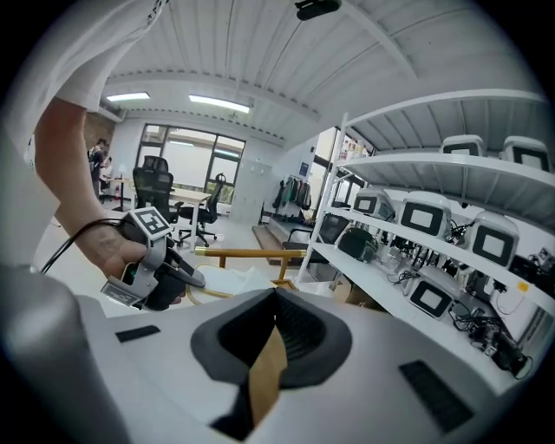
nearest pick (the point at x=316, y=289, the point at x=191, y=286):
point at x=191, y=286
distance from camera to the slippers located at x=227, y=281 (meters):
0.28
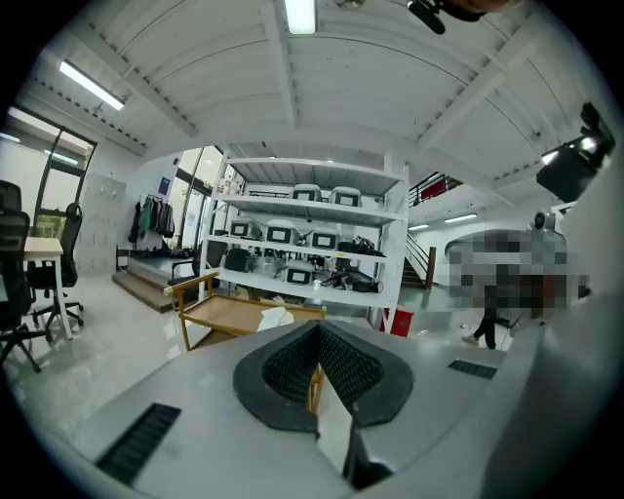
nearest pick (the point at x=192, y=194, the slippers located at x=276, y=316):
slippers located at x=276, y=316
distance from camera to the point at x=211, y=184 (meters):
4.91
